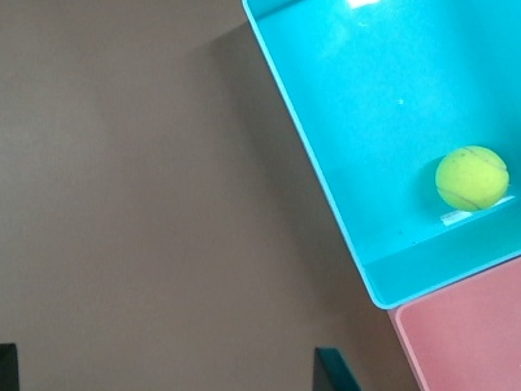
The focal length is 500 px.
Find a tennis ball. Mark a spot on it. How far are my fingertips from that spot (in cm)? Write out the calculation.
Where the fingertips would meet: at (170, 359), depth ≈ 16.4 cm
Tennis ball: at (473, 177), depth ≈ 48.6 cm
Forward = object depth - fingertip depth = 48.6 - 16.4 = 32.2 cm
Right of the fingertips ≈ 27.4 cm
Down from the fingertips ≈ -5.9 cm
Distance = √(forward² + right² + down²) = √(32.2² + 27.4² + (-5.9)²) = 42.7 cm
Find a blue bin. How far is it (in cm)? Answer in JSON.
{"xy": [415, 43], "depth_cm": 53.5}
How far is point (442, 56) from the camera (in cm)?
53.5
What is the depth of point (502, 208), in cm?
54.4
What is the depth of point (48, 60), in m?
0.56
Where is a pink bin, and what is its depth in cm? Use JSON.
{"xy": [509, 348], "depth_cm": 55.6}
